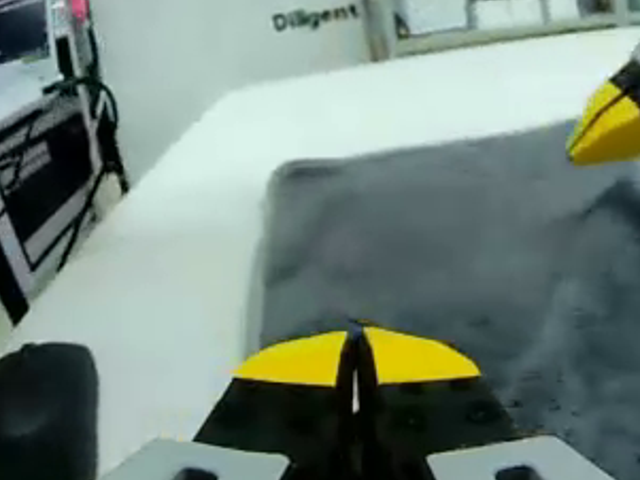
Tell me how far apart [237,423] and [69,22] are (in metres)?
2.73

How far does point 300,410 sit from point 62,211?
93.92 inches

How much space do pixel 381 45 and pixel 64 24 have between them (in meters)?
1.91

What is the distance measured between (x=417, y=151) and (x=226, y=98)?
0.70 m

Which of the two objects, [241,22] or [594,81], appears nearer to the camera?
[594,81]

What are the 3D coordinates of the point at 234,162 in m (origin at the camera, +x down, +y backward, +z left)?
(-0.080, -0.471, 0.091)

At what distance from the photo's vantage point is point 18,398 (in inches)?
5.34

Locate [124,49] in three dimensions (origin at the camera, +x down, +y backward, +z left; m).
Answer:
(-1.056, -2.320, 1.183)

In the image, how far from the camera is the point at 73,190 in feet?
7.18

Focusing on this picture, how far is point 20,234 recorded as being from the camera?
5.567 ft

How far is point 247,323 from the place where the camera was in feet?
0.71

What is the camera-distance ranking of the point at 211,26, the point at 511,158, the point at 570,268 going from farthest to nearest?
the point at 211,26
the point at 511,158
the point at 570,268

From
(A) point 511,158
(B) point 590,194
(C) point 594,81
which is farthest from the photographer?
(C) point 594,81

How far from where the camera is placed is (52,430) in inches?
5.13

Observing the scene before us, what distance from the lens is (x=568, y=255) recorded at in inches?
7.88

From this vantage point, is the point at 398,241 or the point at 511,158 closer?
the point at 398,241

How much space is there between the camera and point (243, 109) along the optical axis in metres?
0.80

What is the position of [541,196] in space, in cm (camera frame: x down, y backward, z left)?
(-2.3, -26.1, -13.9)

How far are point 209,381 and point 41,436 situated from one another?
0.08m

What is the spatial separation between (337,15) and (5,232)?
223.5 centimetres

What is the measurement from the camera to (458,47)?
2.36 meters

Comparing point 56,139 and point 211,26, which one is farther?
point 211,26

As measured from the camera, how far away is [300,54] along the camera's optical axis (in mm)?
2629
